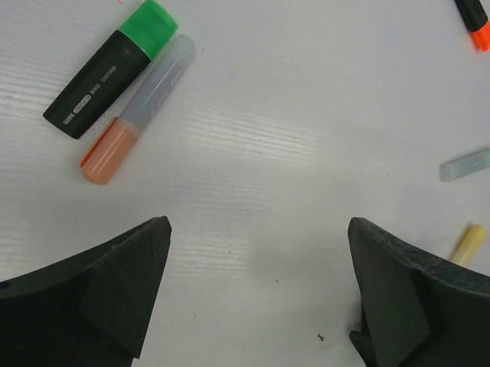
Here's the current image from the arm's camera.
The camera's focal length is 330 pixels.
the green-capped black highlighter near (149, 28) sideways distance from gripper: Left: 2.9 inches
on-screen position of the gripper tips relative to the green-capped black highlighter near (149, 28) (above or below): Below
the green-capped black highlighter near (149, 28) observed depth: 8.5 inches
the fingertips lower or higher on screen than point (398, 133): Lower
